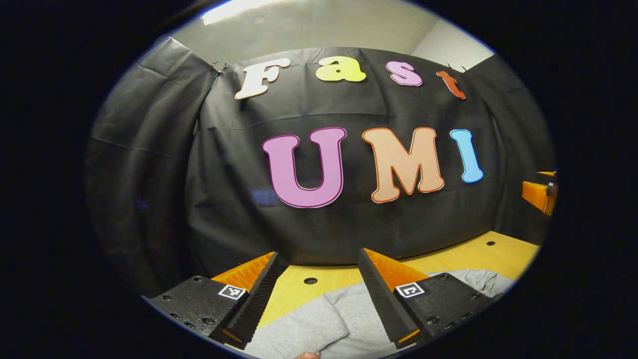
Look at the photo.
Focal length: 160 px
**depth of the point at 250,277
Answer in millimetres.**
88 mm

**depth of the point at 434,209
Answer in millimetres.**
514 mm

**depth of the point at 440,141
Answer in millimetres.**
520 mm

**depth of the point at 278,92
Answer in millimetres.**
614 mm

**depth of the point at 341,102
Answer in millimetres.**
582 mm

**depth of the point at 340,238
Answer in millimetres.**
575 mm

